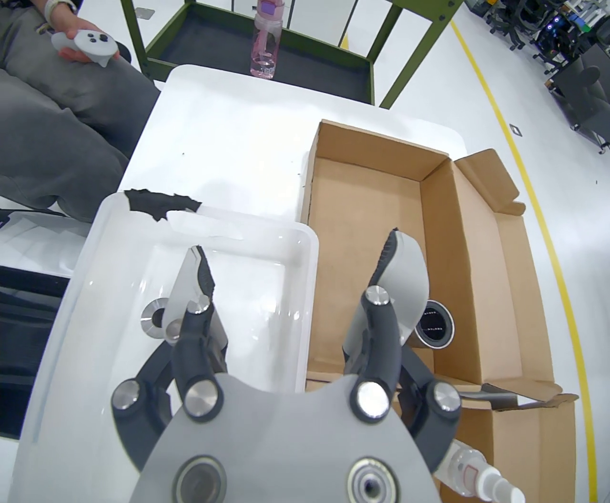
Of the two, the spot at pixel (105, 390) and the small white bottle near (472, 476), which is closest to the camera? The small white bottle near (472, 476)
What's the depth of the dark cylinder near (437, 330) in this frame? About 24.6 centimeters
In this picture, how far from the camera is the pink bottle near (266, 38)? About 59.4 centimeters
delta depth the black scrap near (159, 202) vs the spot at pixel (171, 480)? About 16.1 centimeters
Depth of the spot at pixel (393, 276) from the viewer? About 9.3 centimeters
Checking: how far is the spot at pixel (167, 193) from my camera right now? About 31.4 centimeters
